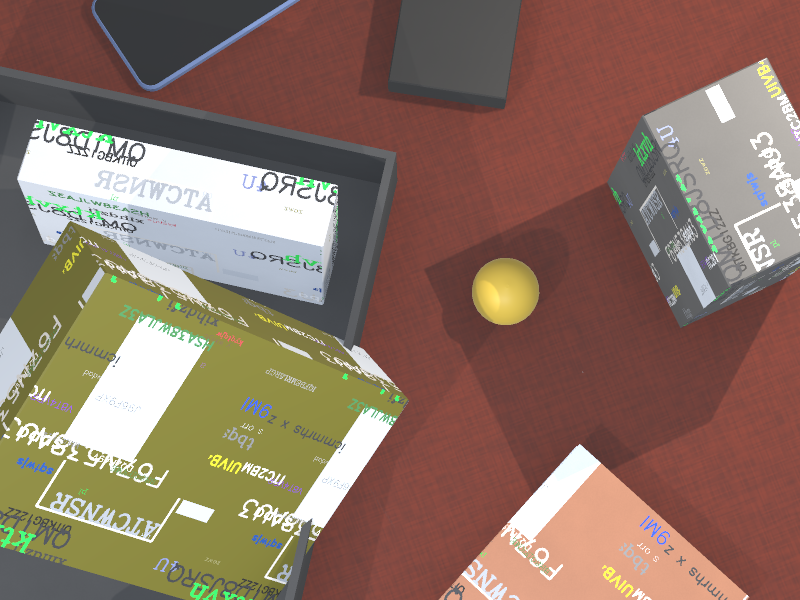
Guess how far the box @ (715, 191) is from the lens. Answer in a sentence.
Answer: Relative to the camera, the box @ (715, 191) sits at a depth of 892 millimetres.
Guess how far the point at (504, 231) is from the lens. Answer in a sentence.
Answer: Relative to the camera, the point at (504, 231) sits at a depth of 1055 millimetres.
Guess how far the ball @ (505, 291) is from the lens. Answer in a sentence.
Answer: Relative to the camera, the ball @ (505, 291) sits at a depth of 1009 millimetres.
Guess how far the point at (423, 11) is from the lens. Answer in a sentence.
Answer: Relative to the camera, the point at (423, 11) sits at a depth of 1050 millimetres.
